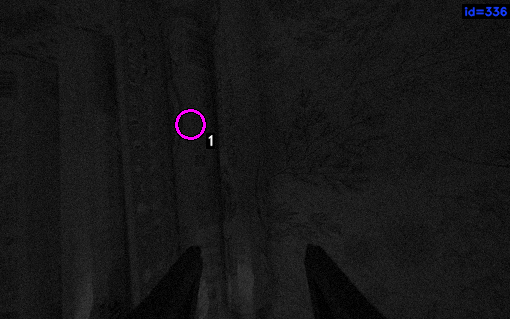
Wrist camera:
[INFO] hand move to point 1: Left: 5.7 cm, up: 4.1 cm and forward: 9.4 cm
